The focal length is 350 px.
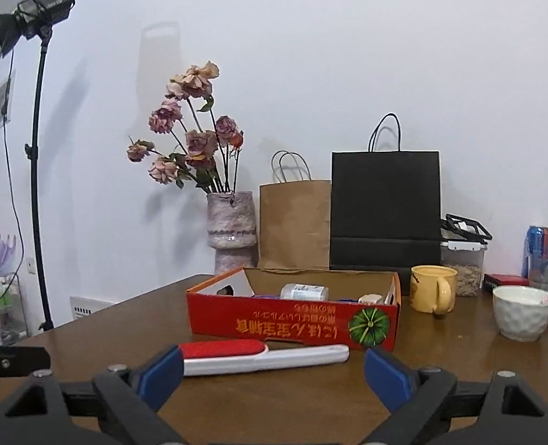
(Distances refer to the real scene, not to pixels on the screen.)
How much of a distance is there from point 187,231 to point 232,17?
724mm

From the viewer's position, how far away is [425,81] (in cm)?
79.0

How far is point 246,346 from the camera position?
1.361ft

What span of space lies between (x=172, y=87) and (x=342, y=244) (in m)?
0.573

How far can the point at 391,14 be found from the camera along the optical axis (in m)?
0.804

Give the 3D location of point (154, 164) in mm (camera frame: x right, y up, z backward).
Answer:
(-305, 155, -848)

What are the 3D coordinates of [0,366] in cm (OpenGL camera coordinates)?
(-15.2, -7.2, -13.3)

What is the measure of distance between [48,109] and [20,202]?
21.00 inches

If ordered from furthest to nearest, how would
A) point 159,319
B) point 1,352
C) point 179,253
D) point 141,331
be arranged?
point 179,253 > point 159,319 > point 141,331 > point 1,352

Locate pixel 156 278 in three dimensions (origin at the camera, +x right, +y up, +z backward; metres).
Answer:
(-0.413, -0.187, -1.155)

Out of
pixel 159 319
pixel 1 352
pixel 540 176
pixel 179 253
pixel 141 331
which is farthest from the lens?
pixel 179 253

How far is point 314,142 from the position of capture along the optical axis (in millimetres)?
914

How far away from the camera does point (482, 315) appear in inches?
21.89

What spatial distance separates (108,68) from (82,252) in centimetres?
78.1

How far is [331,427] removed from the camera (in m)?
0.281

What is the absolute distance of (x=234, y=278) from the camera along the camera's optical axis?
695 mm

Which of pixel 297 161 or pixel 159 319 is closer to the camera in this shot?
pixel 159 319

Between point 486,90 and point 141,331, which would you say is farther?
point 486,90

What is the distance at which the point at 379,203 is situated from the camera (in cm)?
75.3

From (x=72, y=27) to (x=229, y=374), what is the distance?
176.2cm

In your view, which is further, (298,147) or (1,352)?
(298,147)

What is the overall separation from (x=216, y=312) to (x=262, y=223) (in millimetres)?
449

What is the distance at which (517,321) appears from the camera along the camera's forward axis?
0.415m
